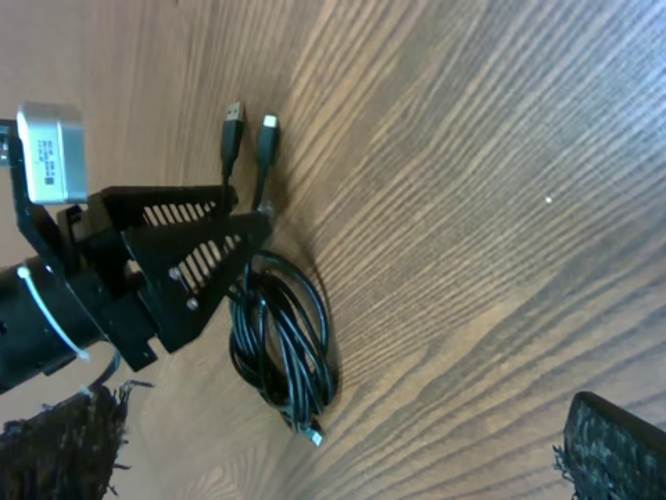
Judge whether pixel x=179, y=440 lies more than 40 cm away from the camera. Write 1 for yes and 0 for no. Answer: 1
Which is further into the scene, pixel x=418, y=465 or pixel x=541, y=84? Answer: pixel x=418, y=465
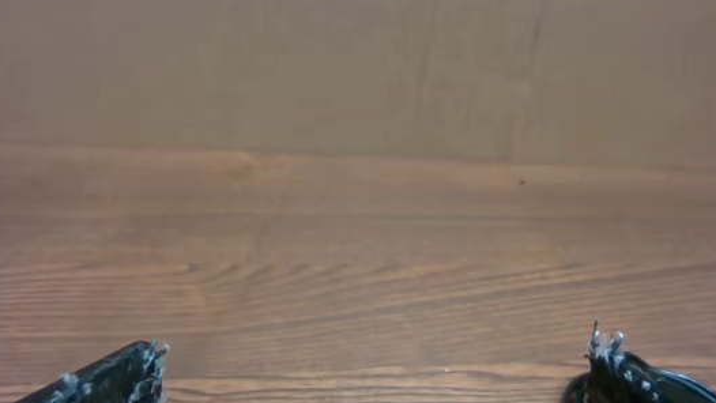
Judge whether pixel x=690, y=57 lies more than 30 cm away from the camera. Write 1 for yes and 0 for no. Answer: 1
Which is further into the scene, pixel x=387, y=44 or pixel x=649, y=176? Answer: pixel x=649, y=176
